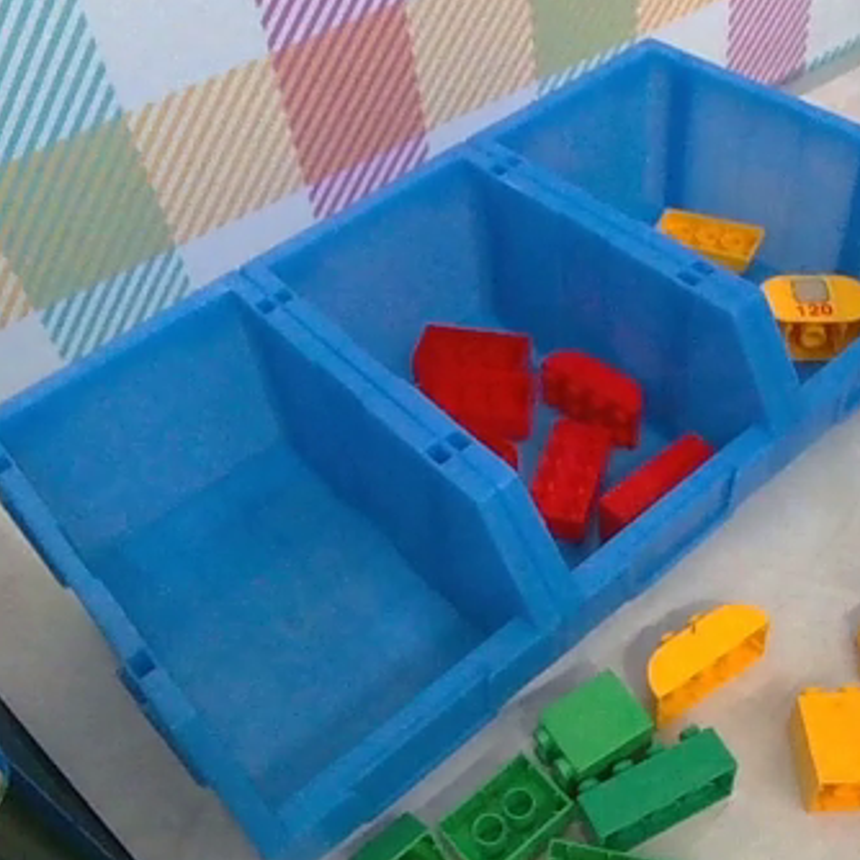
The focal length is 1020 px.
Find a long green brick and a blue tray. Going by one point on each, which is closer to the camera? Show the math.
Long green brick: at (686, 776), depth ≈ 40.2 cm
Blue tray: at (325, 583), depth ≈ 51.7 cm
Compare the depths: 40.2 < 51.7
Closer: long green brick
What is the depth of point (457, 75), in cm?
63.8
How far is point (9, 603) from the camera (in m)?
0.533
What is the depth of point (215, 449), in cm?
54.9
